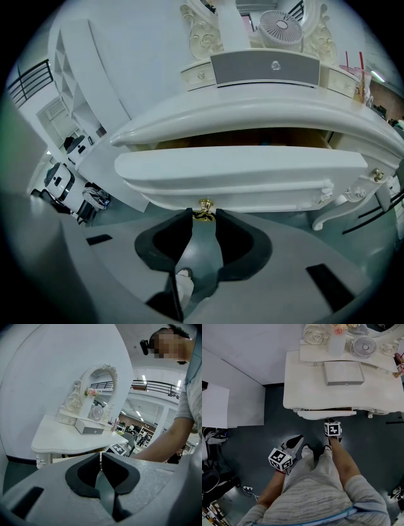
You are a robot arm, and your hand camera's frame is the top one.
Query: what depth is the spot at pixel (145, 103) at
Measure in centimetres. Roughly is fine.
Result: 56 cm
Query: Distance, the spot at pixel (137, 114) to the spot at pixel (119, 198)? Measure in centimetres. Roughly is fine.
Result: 73 cm
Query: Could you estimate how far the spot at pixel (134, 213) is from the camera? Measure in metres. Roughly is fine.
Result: 0.88 m
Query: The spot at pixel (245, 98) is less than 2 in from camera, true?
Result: no
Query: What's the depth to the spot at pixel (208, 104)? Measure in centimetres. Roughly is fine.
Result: 9 cm
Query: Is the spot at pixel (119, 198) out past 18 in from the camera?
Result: yes
